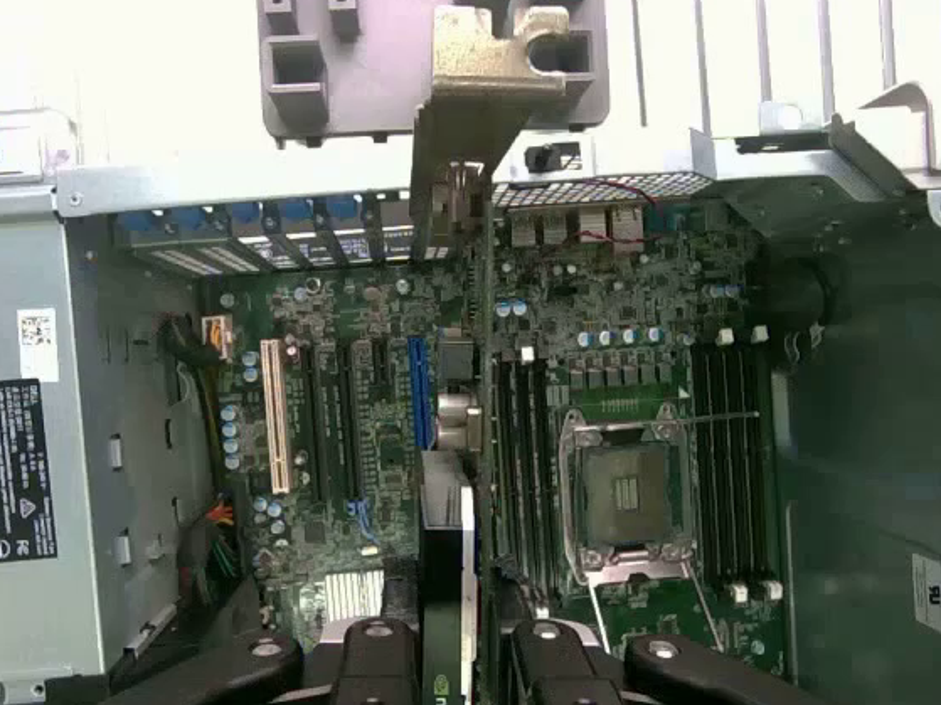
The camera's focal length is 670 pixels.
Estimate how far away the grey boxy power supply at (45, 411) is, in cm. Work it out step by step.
Real size ≈ 17.4 cm
Endpoints: (42, 187), (50, 678)
Size in the image = √((50 - 42)² + (678 - 187)²) = 491 px
Depth = focal length · real size / size in the image = 670 · 17.4 / 491 = 23.7 cm
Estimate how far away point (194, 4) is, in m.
0.384
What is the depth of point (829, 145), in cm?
24.4
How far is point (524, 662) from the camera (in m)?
0.097
